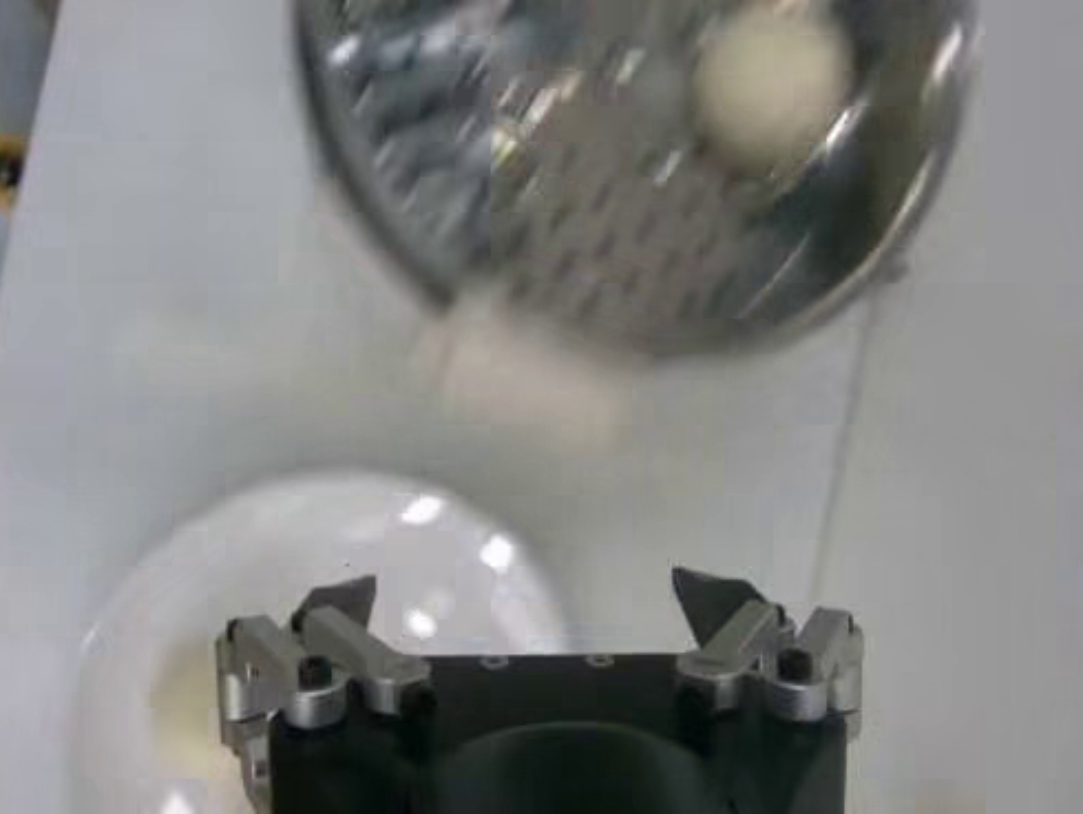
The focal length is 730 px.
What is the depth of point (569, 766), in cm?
12.9
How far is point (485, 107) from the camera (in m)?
0.340
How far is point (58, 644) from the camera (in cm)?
42.6
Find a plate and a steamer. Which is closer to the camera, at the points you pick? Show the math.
Plate: pixel (383, 554), depth ≈ 46.8 cm
Steamer: pixel (637, 164), depth ≈ 36.3 cm
Compare the depths: 36.3 < 46.8
Closer: steamer
